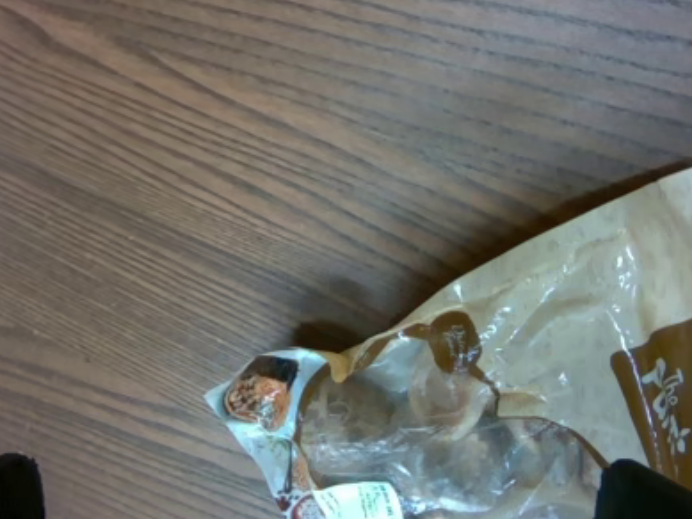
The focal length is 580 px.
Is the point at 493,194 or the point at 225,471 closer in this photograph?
the point at 493,194

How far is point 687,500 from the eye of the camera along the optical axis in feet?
0.250

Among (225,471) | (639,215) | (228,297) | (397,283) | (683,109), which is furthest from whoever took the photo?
(225,471)

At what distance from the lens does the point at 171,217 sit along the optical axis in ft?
0.878

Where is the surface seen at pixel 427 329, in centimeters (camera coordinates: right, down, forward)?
(3.1, 2.7, 22.1)

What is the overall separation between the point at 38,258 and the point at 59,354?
5.3 cm

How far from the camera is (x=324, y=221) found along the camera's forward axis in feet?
0.817

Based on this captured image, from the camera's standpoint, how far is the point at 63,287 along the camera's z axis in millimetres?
293

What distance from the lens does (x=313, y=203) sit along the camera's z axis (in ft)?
0.815

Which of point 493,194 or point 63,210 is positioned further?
point 63,210

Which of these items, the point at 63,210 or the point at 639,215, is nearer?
the point at 639,215

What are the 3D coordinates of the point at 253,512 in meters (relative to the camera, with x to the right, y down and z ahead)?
(-0.048, 0.132, 0.294)

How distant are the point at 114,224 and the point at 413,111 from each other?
15.2 cm

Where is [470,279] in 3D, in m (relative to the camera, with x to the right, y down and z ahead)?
(0.044, 0.007, 0.208)

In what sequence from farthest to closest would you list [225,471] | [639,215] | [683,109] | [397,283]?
[225,471] → [397,283] → [683,109] → [639,215]

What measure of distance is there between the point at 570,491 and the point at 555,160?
0.121m

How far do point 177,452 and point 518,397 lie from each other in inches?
7.23

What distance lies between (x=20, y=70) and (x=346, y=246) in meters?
0.178

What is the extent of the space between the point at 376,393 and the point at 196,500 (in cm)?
13.7

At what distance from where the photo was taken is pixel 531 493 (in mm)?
214

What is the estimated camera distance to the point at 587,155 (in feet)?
0.713

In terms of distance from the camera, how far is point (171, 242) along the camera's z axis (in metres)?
0.271

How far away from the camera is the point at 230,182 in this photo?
0.256 metres
